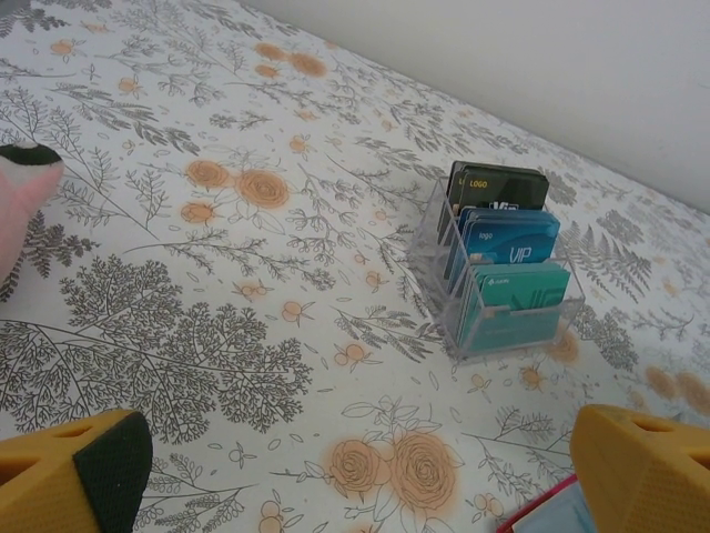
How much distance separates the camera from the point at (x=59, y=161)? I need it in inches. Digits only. 8.4
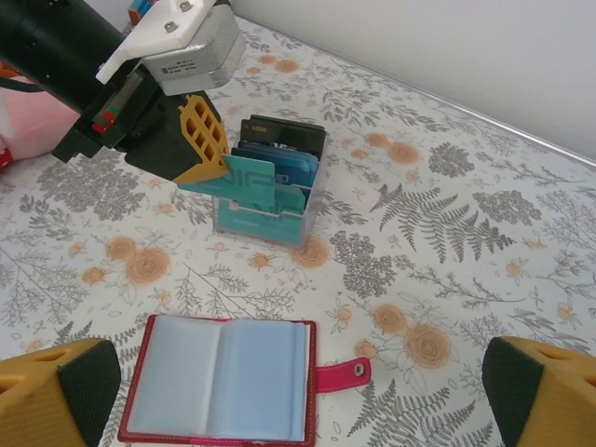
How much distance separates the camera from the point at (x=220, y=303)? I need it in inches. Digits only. 14.3
